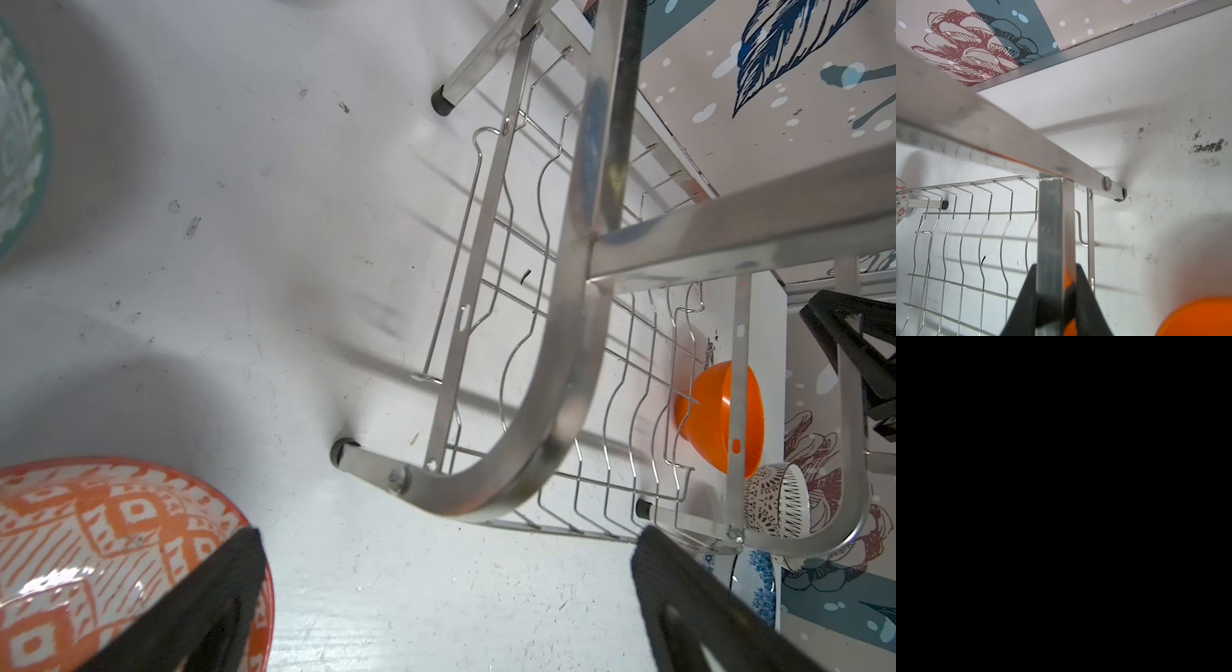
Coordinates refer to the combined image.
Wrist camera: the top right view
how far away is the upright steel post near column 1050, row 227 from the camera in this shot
7.3 centimeters from the camera.
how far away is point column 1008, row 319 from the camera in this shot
6.3 centimeters from the camera.
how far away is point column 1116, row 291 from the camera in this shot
19.7 centimeters from the camera.
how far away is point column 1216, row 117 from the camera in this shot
18.9 centimeters from the camera.
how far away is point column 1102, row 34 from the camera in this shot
28.3 centimeters from the camera.
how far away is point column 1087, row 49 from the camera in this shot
28.6 centimeters from the camera.
